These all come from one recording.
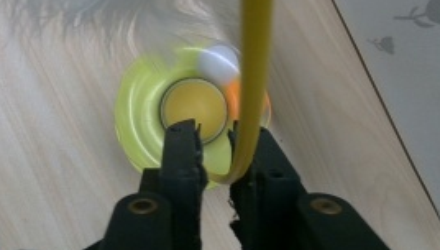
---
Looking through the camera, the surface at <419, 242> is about 27.1 cm away.
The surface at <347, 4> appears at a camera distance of 25.1 cm.
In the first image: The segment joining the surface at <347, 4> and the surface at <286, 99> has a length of 7.5 cm.
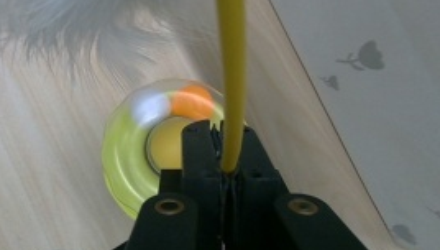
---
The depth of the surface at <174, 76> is 28.2 cm.
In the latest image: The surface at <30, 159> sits 25.1 cm from the camera.
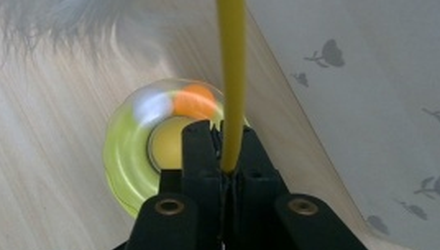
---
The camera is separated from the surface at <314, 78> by 26.3 cm.
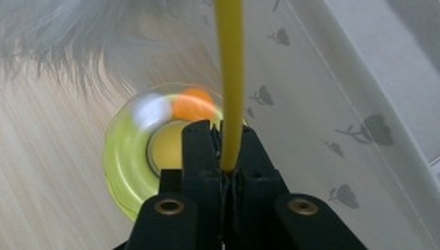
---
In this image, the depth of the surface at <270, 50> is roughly 25.1 cm.
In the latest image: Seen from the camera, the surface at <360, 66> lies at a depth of 19.1 cm.
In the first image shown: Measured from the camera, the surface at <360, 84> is 26.8 cm away.
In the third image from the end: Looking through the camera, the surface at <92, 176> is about 25.9 cm away.
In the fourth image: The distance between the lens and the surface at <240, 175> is 8.5 cm.
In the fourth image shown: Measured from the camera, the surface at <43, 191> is 32.9 cm away.
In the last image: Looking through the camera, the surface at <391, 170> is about 20.7 cm away.
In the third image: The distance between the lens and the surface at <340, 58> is 22.7 cm.
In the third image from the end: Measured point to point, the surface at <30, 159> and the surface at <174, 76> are 12.6 cm apart.
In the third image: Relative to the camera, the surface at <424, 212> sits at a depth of 23.1 cm.
